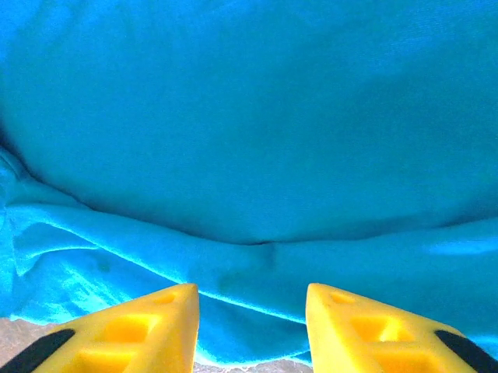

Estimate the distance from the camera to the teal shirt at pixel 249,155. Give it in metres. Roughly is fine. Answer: 0.14 m.
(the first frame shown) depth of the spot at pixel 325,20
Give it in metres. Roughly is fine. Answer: 0.11 m.
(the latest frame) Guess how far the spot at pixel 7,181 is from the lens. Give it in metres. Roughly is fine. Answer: 0.20 m.
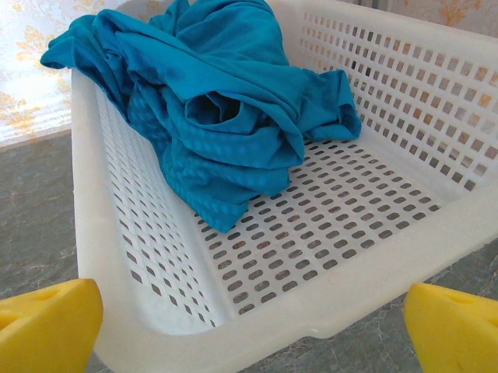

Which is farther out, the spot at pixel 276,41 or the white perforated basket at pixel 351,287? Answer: The spot at pixel 276,41.
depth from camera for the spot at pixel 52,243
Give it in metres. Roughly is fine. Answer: 0.26 m.
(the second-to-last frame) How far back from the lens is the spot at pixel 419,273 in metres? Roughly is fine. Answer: 0.13 m.
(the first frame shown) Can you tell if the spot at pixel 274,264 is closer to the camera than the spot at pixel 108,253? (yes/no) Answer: Yes.
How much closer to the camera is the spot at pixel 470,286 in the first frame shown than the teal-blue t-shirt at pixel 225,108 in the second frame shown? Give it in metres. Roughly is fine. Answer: 0.10 m.
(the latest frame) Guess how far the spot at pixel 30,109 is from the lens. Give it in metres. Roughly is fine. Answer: 0.39 m.
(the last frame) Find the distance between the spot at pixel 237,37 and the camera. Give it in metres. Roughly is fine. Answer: 0.29 m.
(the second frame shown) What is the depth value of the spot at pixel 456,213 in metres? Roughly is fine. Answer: 0.11 m.
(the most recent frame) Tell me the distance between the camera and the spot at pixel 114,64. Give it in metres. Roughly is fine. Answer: 0.26 m.
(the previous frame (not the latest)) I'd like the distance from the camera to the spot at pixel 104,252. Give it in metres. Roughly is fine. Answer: 0.19 m.
